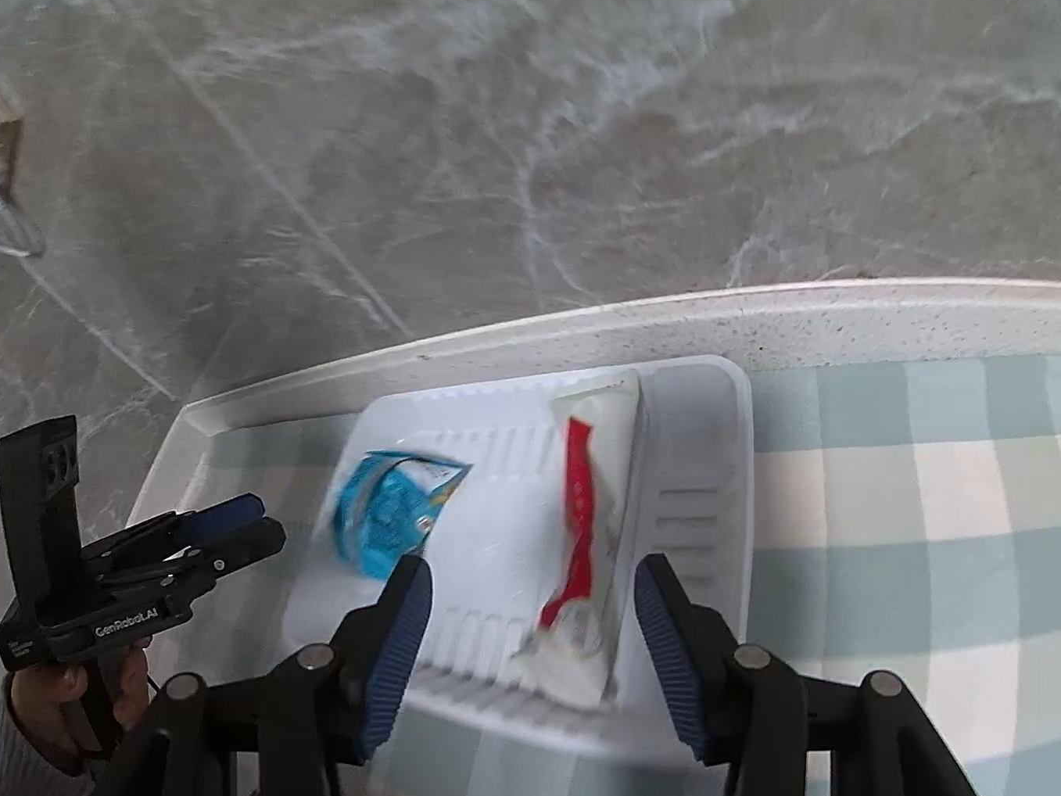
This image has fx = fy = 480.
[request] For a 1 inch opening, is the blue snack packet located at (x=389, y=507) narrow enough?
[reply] no
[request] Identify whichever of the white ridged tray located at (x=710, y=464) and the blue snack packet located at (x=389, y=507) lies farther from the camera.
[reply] The blue snack packet, I'd say.
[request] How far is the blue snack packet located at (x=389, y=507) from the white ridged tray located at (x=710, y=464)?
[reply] Roughly 0.183 meters.
